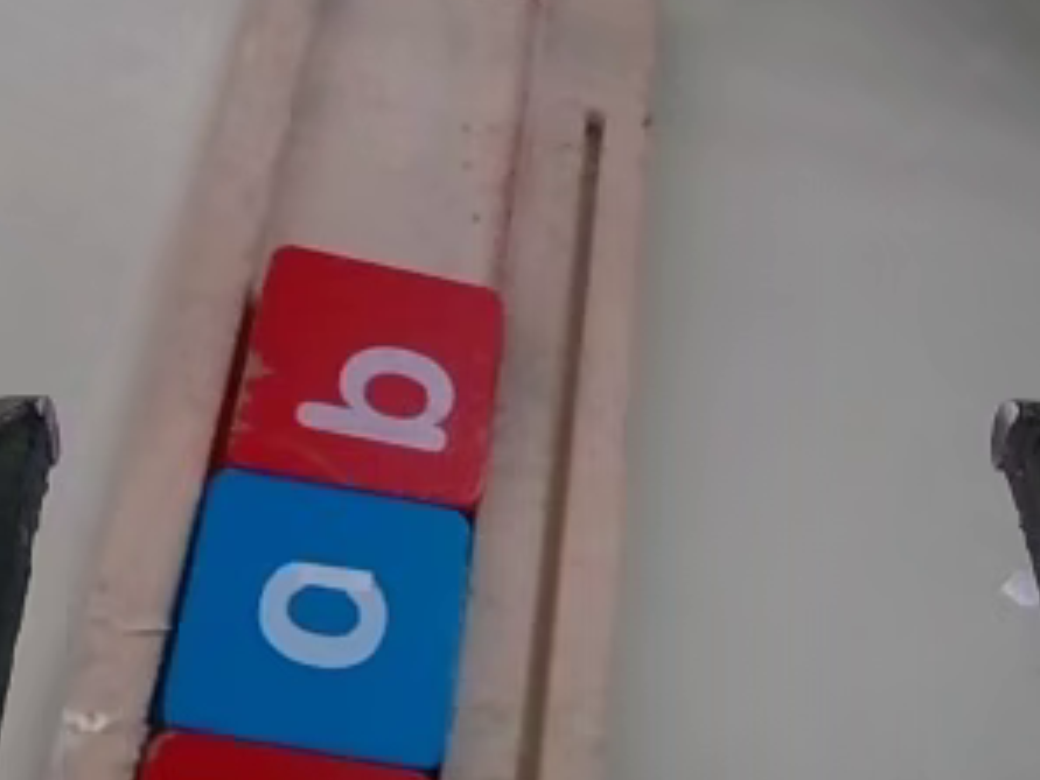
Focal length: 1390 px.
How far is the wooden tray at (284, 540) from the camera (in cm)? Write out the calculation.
Physical size ≈ 5.8 cm
Edges: (108, 505), (612, 606)
Size in the image = √((612 − 108)² + (606 − 505)²) = 514 px
Distance = focal length × physical size ÷ size in the image = 1390 × 5.8 ÷ 514 = 15.7 cm
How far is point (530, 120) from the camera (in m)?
0.194
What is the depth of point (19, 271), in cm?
17.5
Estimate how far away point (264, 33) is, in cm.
19.6
